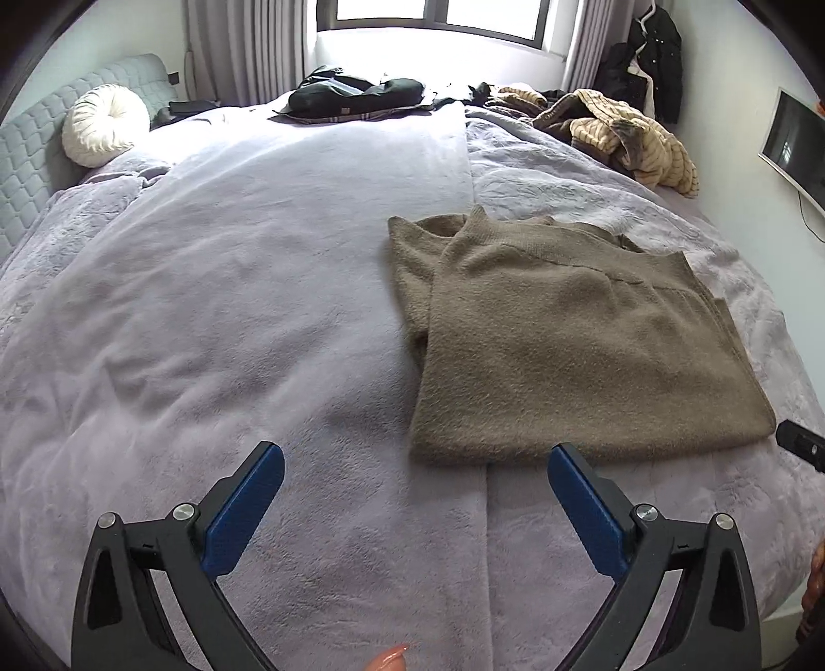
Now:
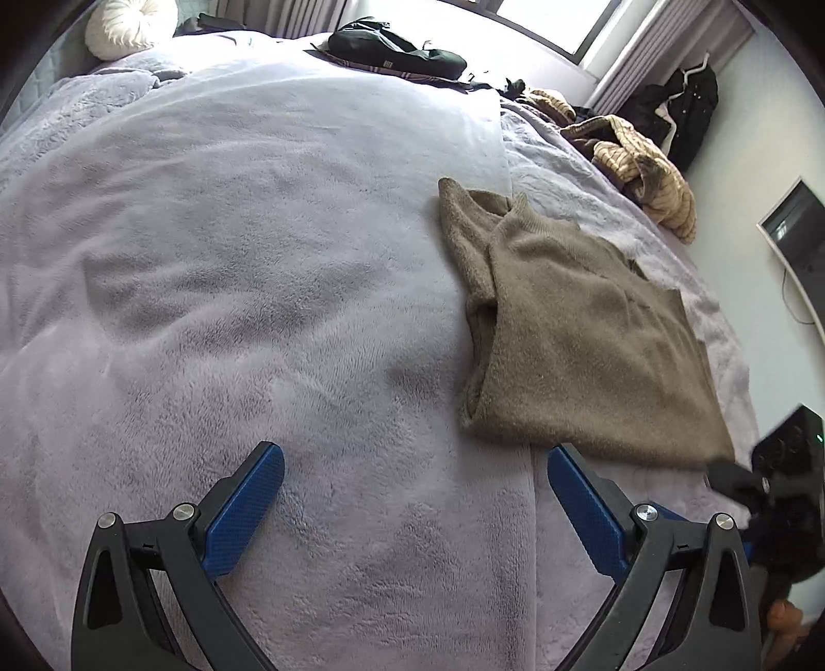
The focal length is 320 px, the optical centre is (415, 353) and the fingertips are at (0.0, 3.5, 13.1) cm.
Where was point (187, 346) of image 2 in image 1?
[181, 420]
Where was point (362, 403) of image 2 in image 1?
[304, 447]
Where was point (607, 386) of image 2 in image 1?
[582, 386]
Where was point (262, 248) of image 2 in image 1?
[229, 333]
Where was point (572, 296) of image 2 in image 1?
[531, 299]
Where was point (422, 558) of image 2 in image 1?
[368, 574]
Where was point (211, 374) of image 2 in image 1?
[197, 438]
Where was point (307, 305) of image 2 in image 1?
[265, 373]
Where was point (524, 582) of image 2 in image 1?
[467, 601]
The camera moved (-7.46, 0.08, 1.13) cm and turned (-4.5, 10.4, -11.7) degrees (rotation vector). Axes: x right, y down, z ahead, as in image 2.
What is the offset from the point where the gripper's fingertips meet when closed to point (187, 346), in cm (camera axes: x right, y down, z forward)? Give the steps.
Match in image 1: (181, 420)
Lens distortion: too large to triangulate
Depth by eye ≈ 12.1 cm
Right of the camera ≈ -10.6 cm
Down from the camera ≈ -0.3 cm
From the fingertips = (right, down, depth) − fingertips = (-10.6, -0.3, 12.1) − (0.0, 3.5, 13.1) = (-10.6, -3.8, -1.0) cm
Between the fingers? no
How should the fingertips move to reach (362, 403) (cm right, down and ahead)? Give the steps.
Match in image 1: (304, 447)
Lens distortion: small
Without the rotation = (304, 447) rotated by (4.5, -10.4, 11.7) degrees = (221, 395)
Parallax in x = 221 − 362 = -141 px
Pixels from centre = 221 − 415 = -194 px
Depth = (focal length × move right − pixels from centre × move ahead) ÷ parallax = (320 × (-7.46) − (-194) × 1.13) ÷ (-141) = (-2387.2 − (-219.22)) ÷ (-141) = -2167.98 ÷ (-141) = 15.4 cm
Right of the camera = (x − centre x) × depth ÷ focal length = (362 − 415) × 15.4 ÷ 320 = -2.6 cm
Down from the camera = (y − centre y) × depth ÷ focal length = (403 − 353) × 15.4 ÷ 320 = 2.4 cm
From the fingertips = (right, down, depth) − fingertips = (-2.6, 2.4, 15.4) − (0.0, 3.5, 13.1) = (-2.6, -1.1, 2.3) cm
Between the fingers? no
